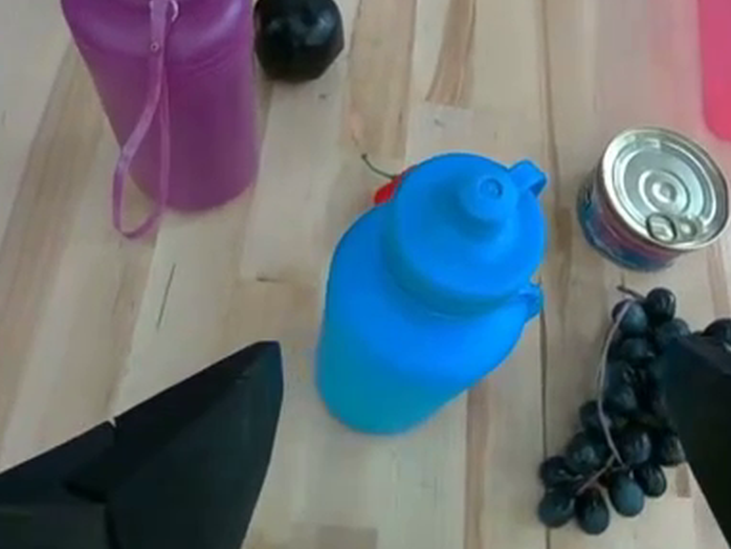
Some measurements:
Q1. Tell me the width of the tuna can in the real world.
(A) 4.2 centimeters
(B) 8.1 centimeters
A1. B

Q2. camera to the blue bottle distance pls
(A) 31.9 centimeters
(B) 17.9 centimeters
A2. B

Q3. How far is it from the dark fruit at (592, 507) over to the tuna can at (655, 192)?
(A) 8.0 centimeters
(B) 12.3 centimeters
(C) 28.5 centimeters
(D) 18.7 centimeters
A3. D

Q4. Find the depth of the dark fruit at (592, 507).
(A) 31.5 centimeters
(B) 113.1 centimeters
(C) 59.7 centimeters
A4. A

